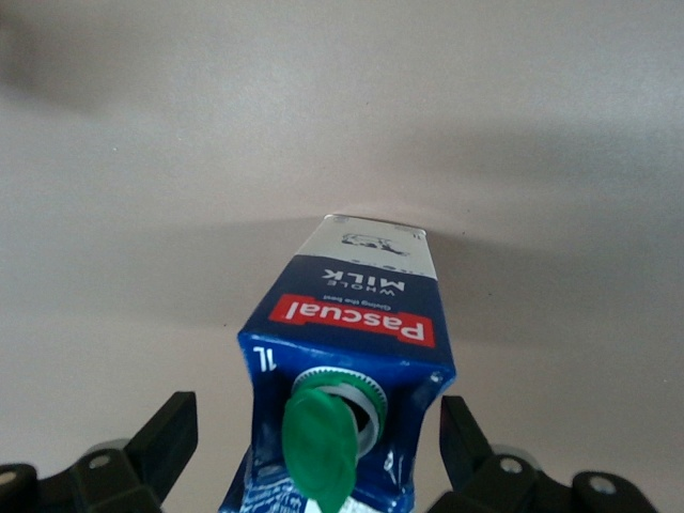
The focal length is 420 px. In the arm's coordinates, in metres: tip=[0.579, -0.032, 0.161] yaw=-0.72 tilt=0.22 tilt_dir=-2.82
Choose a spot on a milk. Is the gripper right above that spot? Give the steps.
Milk: pixel (346, 374)
Where the gripper would land: (319, 417)
Error right in the picture ≈ 0.014 m
Error up in the picture ≈ 0.035 m
Picture right, in the arm's axes = (cos(yaw), sin(yaw)) = (cos(-0.72), sin(-0.72)) = (0.752, -0.659)
Picture up, in the arm's axes = (-sin(yaw), cos(yaw)) = (0.659, 0.752)
Move = error right × picture right + error up × picture up = 0.014 × (0.752, -0.659) + 0.035 × (0.659, 0.752) = (0.034, 0.017) m
New position = tip + move = (0.579, -0.032) + (0.034, 0.017) = (0.613, -0.015) m
Length of the move = √(0.034² + 0.017²) = 0.038 m
Lined up (within 0.02 m)? 0.038 ≥ 0.02, so no
